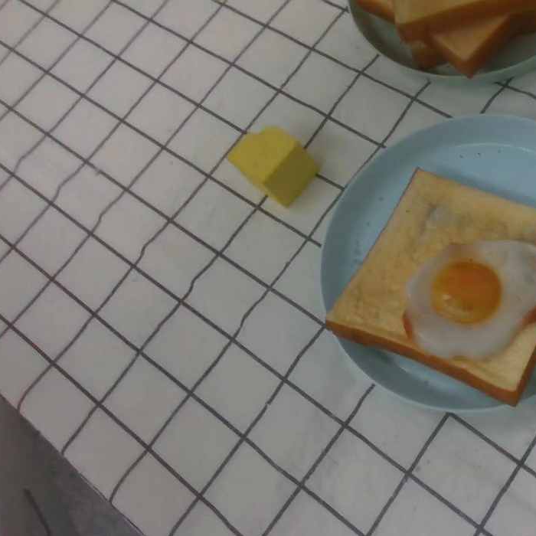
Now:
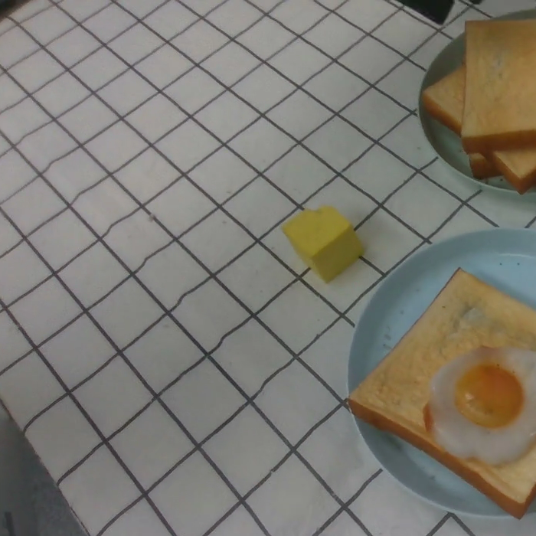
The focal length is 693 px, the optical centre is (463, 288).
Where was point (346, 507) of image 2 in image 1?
[346, 425]
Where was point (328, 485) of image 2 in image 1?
[325, 407]
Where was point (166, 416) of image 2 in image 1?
[153, 369]
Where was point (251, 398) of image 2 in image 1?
[233, 337]
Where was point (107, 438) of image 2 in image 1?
[100, 401]
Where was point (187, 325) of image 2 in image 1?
[155, 276]
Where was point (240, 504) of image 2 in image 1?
[243, 441]
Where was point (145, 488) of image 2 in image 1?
[147, 443]
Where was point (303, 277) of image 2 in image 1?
[262, 206]
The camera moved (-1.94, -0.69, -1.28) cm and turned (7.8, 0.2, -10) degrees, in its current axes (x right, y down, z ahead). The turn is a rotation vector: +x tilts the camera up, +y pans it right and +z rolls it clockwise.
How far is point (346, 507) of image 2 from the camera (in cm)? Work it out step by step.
In image 1: (346, 425)
Lens distortion: small
Corrected for the turn = (346, 425) rotated by (-7.8, -0.2, 10) degrees = (308, 502)
Disparity in x = 308 - 346 = -38 px
Pixels from centre = 308 - 463 = -155 px
Depth = (focal length * move right - pixels from centre * move ahead) / disparity = (693 * (-1.94) - (-155) * (-1.28)) / (-38) = (-1344.42 - 198.4) / (-38) = -1542.82 / (-38) = 40.6 cm
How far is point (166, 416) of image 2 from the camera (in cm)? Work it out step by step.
In image 1: (153, 369)
Lens distortion: small
Corrected for the turn = (153, 369) rotated by (-7.8, -0.2, 10) degrees = (126, 409)
Disparity in x = 126 - 166 = -40 px
Pixels from centre = 126 - 463 = -337 px
Depth = (focal length * move right - pixels from centre * move ahead) / disparity = (693 * (-1.94) - (-337) * (-1.28)) / (-40) = (-1344.42 - 431.36) / (-40) = -1775.78 / (-40) = 44.4 cm
